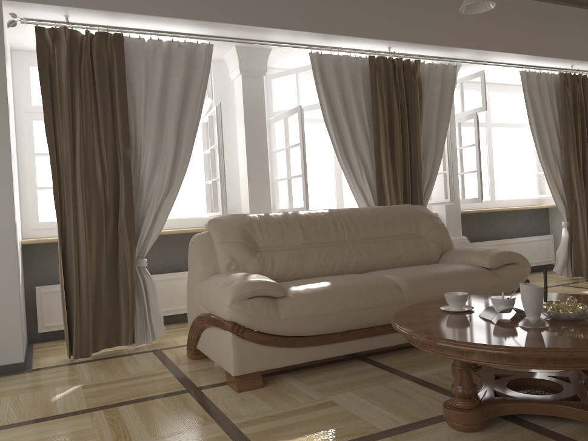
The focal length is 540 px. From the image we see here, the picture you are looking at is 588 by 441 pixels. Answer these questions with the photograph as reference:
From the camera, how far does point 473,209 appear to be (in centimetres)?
612

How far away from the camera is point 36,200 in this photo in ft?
14.1

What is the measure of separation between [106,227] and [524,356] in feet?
9.34

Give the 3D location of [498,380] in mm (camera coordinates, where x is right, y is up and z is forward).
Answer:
(908, -709, 2382)

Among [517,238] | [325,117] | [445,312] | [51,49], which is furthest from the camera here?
[517,238]

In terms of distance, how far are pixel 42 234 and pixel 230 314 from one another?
2.39 m

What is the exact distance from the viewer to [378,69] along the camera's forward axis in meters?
4.62

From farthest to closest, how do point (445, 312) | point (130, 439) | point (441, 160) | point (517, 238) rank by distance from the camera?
point (517, 238) > point (441, 160) > point (445, 312) > point (130, 439)

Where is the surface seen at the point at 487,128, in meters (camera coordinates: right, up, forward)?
(2.30, 1.10, 6.35)

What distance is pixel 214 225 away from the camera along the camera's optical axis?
3.42 m

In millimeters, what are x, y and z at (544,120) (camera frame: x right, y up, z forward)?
(2596, 1041, 5541)

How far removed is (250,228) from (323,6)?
2033 millimetres

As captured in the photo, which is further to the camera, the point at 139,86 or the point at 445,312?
the point at 139,86

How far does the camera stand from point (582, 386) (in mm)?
2241

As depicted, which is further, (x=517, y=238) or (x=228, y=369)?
(x=517, y=238)

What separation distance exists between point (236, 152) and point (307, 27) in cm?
130

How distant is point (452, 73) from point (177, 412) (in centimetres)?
398

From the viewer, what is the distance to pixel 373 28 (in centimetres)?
448

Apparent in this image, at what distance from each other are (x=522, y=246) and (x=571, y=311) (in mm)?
4485

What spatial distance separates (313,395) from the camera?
2.58m

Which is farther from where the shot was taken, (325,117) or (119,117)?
(325,117)

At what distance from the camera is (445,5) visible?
4816 mm

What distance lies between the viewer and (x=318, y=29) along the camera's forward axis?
4.26 m
